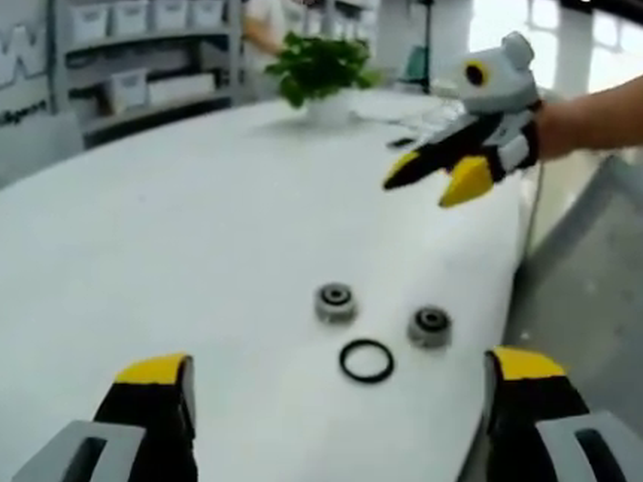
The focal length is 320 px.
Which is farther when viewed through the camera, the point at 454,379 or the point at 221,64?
the point at 221,64

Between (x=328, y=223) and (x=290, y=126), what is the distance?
0.653m

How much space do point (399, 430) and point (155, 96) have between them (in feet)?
8.769

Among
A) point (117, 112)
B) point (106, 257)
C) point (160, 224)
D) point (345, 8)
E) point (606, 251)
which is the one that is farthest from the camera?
point (345, 8)

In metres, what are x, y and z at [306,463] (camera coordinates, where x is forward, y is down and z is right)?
(0.180, 0.154, -0.012)

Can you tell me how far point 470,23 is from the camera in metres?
3.707

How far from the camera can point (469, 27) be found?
3744mm

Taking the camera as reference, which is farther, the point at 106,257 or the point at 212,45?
the point at 212,45

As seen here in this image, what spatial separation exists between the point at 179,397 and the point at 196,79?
2.900m

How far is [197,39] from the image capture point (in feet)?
7.581

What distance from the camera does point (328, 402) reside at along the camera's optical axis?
0.224 meters

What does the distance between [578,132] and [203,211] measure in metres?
0.522

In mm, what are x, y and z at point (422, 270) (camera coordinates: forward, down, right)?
(361, 37, 119)

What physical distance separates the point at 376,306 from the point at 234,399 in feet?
0.541

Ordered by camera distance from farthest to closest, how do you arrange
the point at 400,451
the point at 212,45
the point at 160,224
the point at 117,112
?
the point at 212,45 → the point at 117,112 → the point at 160,224 → the point at 400,451

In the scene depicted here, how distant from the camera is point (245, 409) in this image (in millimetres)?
216

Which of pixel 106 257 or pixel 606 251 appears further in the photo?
pixel 106 257

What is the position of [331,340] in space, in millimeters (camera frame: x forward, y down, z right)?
(278, 91, 9)

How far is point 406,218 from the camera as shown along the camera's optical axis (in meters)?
0.469

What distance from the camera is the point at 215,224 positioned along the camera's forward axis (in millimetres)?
452

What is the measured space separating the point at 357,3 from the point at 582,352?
14.780ft

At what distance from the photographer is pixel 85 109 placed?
1.868m

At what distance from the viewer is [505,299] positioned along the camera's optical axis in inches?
12.32
